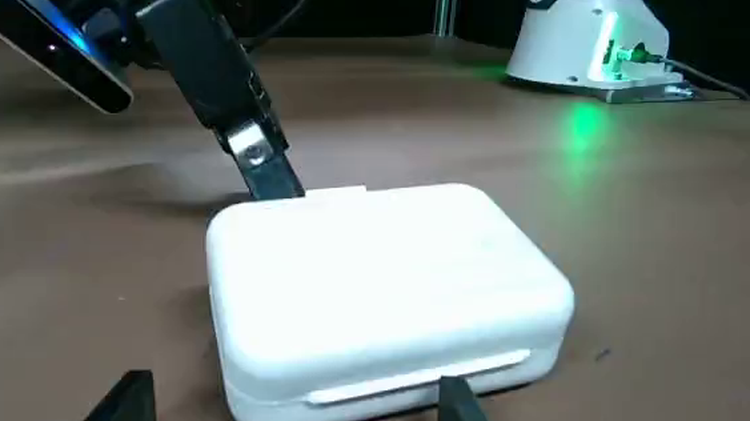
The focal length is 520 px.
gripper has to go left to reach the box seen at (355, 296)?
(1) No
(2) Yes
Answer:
(1) No
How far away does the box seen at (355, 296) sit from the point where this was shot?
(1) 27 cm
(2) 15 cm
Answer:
(2) 15 cm
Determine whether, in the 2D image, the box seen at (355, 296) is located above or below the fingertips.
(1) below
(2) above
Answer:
(2) above
